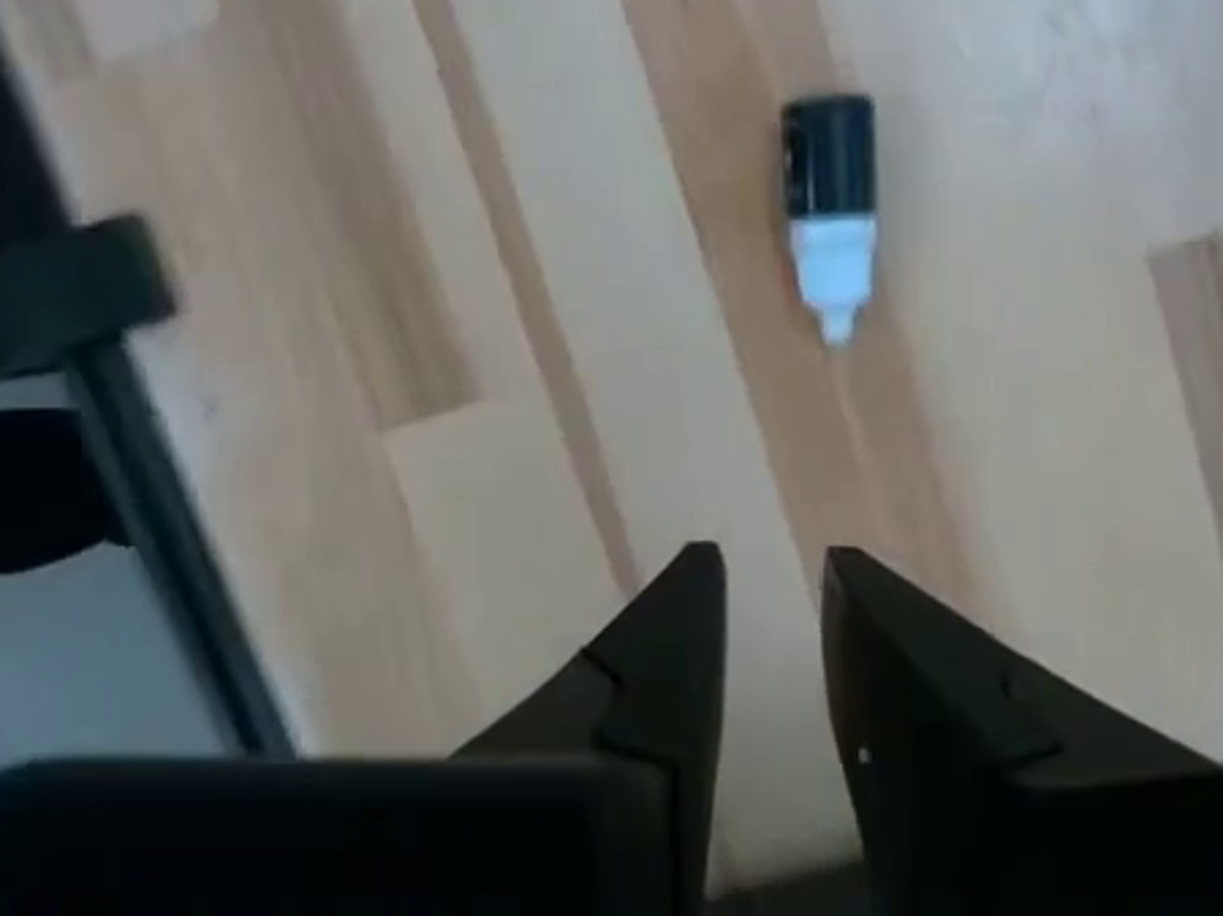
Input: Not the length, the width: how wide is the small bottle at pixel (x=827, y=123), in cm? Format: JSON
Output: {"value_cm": 1.7}
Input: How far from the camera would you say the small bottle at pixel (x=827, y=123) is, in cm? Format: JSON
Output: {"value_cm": 17.7}
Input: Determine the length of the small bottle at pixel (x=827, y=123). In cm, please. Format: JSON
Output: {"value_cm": 5.1}
